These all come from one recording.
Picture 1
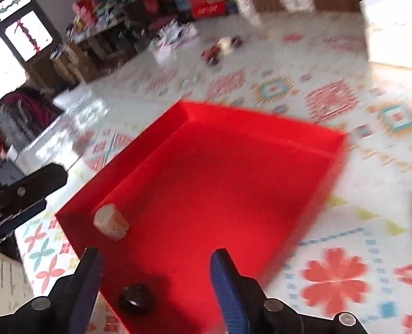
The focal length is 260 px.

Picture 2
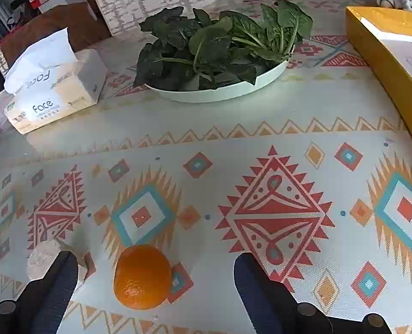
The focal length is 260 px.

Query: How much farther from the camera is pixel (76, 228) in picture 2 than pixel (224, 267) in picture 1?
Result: 8.9 centimeters
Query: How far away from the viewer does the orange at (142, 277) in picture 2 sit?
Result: 11.8 centimeters
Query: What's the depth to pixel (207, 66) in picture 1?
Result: 51.6 centimeters
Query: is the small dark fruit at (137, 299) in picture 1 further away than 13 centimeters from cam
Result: yes
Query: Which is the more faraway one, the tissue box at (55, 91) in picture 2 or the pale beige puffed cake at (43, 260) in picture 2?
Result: the tissue box
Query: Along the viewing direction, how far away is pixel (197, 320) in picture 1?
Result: 17.2 centimeters
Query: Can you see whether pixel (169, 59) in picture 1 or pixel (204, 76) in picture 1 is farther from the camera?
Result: pixel (169, 59) in picture 1
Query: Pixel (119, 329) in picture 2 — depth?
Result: 12.9 centimeters
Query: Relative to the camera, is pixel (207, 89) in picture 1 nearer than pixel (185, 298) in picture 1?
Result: no
